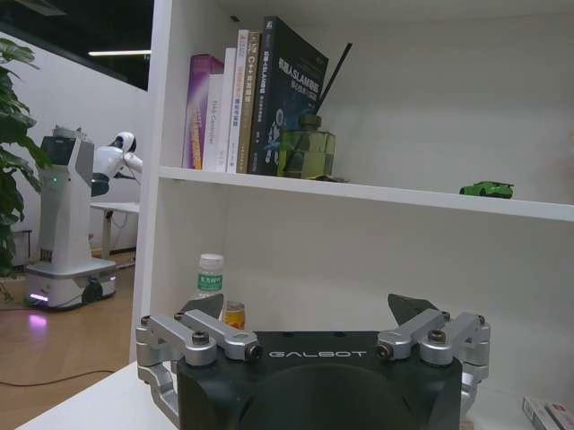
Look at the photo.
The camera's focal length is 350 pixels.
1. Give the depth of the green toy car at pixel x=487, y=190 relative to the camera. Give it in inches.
Looks like 19 in.
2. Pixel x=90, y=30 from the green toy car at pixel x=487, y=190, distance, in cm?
I'd say 768 cm.
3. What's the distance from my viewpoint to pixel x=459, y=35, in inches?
It's 25 in away.
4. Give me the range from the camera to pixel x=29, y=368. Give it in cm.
Maybe 185 cm.
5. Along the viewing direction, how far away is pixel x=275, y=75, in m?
Looks like 0.58 m.
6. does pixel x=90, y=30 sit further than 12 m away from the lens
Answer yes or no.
no
